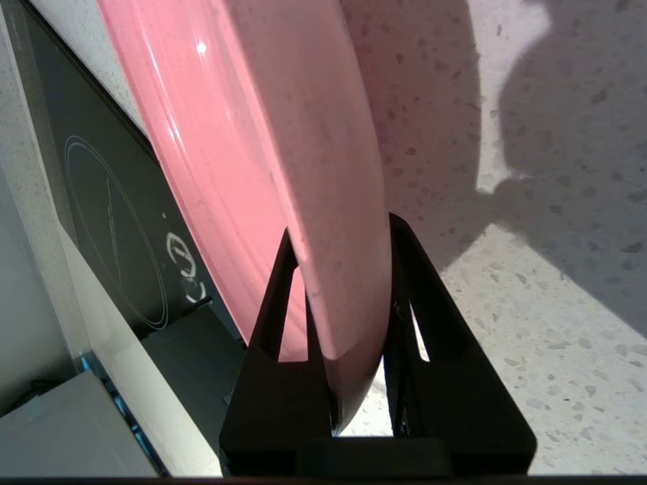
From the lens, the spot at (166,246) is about 32.4 centimeters away.
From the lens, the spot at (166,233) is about 31.3 centimeters away.
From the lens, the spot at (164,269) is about 34.9 centimeters away.
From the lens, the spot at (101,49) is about 28.5 centimeters away.
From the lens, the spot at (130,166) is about 31.1 centimeters away.
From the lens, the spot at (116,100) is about 30.0 centimeters away.
